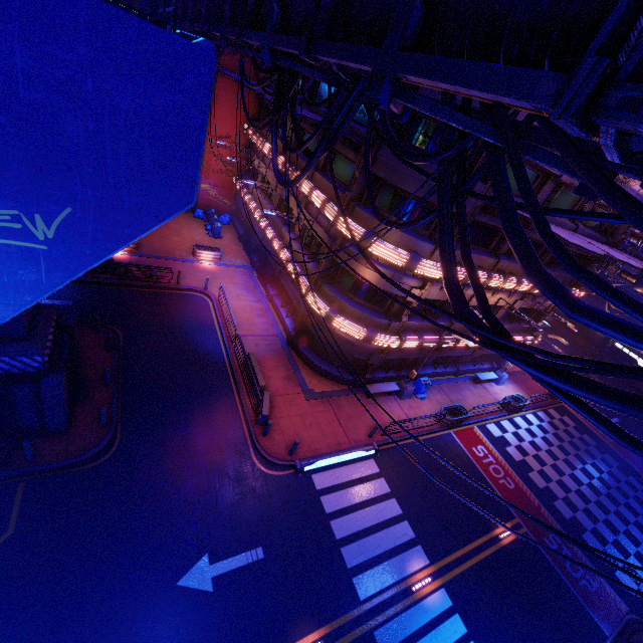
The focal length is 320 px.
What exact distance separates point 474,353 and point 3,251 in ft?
85.6

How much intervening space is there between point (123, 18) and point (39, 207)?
342cm

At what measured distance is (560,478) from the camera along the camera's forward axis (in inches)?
834

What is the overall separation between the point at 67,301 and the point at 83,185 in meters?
15.6

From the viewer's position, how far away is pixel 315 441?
16.4 meters

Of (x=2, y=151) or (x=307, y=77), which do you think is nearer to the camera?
(x=2, y=151)

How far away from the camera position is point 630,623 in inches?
587

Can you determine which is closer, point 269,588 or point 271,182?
point 269,588

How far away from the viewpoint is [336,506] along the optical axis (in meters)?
14.3

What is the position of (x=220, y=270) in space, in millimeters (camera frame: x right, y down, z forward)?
(-8171, -4106, 26016)

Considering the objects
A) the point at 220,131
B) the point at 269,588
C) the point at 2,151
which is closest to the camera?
the point at 2,151

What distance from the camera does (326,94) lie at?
2011 cm

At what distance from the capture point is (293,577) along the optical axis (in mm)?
11641

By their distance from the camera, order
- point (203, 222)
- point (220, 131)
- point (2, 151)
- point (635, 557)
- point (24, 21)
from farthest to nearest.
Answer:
point (203, 222)
point (220, 131)
point (635, 557)
point (2, 151)
point (24, 21)

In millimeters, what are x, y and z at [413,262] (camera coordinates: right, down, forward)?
(4276, -2734, 14953)

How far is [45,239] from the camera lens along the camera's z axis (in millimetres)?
6184

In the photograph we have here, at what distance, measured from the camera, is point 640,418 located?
2.64m

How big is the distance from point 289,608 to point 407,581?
499cm

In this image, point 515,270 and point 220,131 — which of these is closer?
point 515,270

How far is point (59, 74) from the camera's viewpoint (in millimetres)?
4895

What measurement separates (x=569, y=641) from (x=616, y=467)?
16.8 m

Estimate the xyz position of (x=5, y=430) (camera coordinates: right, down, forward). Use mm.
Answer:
(-11226, 3873, 11422)

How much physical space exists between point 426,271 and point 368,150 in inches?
403
